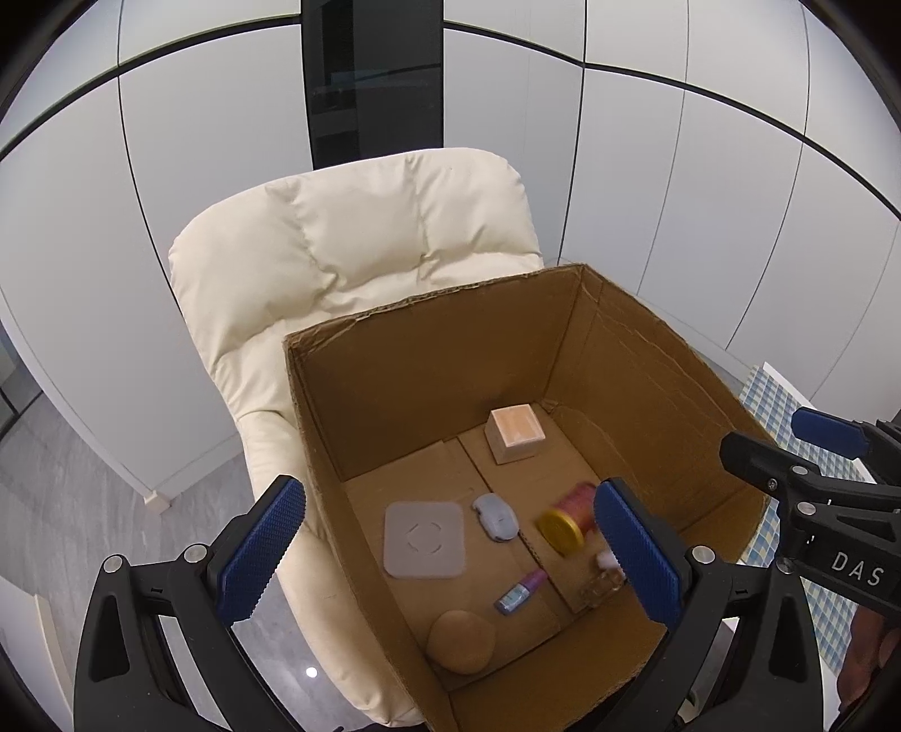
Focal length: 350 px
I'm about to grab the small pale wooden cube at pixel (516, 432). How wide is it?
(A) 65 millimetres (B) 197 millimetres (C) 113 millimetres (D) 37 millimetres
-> A
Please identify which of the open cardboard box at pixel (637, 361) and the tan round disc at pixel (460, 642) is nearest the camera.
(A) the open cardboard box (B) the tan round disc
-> B
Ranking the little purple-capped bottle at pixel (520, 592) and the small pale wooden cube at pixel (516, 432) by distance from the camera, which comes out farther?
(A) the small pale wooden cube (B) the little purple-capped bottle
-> A
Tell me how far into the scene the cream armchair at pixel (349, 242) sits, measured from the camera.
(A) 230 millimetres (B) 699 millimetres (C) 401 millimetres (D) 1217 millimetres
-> C
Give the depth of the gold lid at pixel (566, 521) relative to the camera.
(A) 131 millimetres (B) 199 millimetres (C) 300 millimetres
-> C
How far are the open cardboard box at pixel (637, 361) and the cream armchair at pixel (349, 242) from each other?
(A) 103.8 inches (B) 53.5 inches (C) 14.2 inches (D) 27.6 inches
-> C
